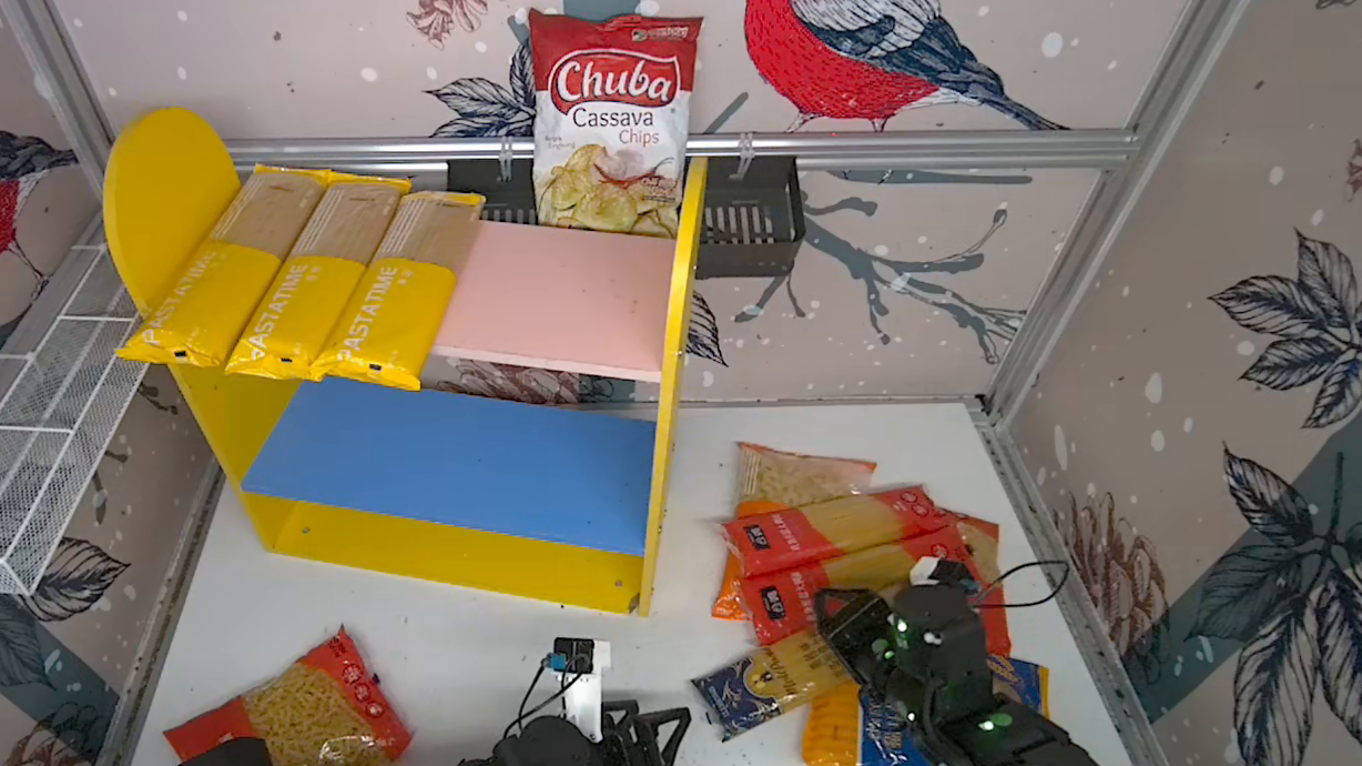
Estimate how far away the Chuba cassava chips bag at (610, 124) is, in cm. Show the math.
Edge pixels: (532, 121), (689, 127)
Physical span ≈ 17.0 cm
Span in pixels = √((689 - 532)² + (127 - 121)²) = 157 px
Focal length ≈ 810 px
Depth = focal length × physical span / span in pixels = 810 × 17.0 / 157 = 87.7 cm
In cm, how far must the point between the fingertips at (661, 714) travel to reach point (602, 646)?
11.8
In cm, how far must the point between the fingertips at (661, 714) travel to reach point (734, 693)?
12.8
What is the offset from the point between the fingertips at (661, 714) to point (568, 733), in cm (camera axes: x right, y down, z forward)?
-9.2, -3.2, -15.8
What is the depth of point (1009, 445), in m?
1.247
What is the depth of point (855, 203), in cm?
103.8
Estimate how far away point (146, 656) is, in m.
1.021
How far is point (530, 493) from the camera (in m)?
0.946
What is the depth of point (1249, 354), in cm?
79.8
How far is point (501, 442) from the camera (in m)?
1.029
